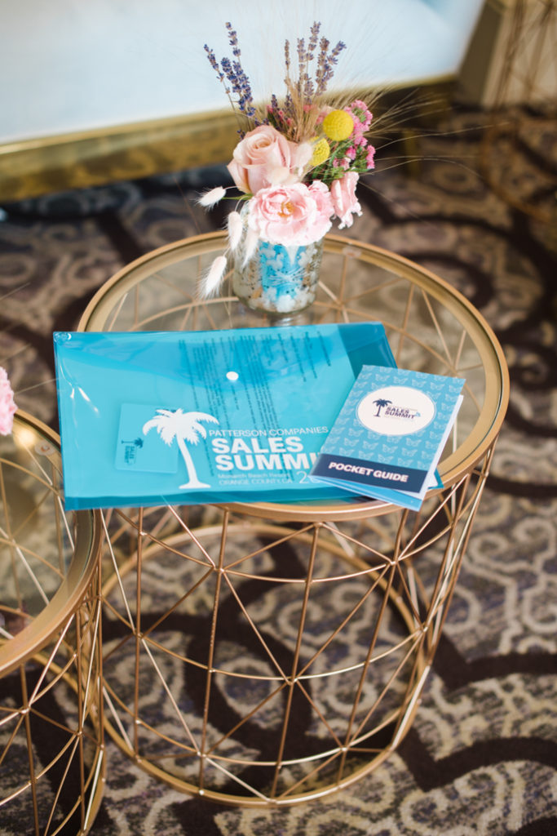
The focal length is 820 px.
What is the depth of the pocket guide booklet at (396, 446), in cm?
82.1
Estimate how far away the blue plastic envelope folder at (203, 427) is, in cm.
84.3
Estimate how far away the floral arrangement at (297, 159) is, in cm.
85.5
